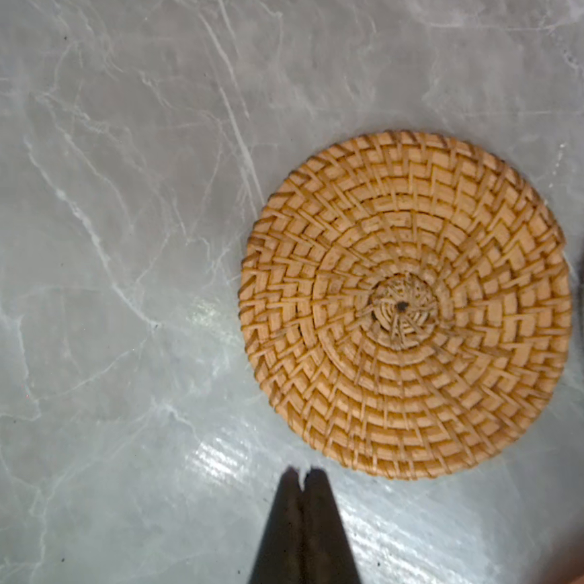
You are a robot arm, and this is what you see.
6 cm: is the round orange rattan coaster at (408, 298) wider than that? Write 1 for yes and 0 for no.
1

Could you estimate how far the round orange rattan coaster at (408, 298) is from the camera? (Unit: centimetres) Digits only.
14.8

